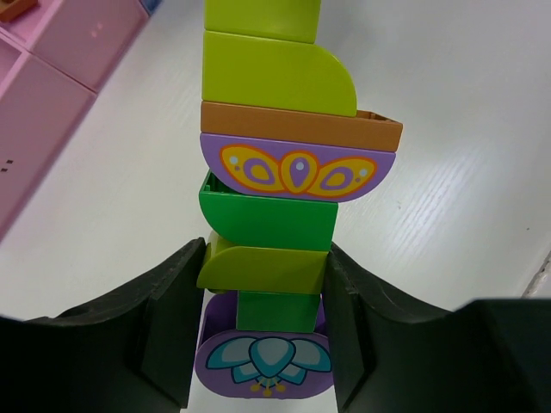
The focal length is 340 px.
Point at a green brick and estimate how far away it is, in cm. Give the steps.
Pixel: (263, 311)
Edge pixels: (238, 310), (316, 314)
Size in pixels = √((316 − 238)² + (314 − 310)²) = 78 px
True size ≈ 3.1 cm
Depth = focal length × true size / size in pixels = 340 × 3.1 / 78 = 13.5 cm
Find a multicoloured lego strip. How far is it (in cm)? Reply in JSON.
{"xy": [291, 150], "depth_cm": 10.8}
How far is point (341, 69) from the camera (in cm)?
10.2
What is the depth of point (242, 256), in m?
0.123
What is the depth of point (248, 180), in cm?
11.3
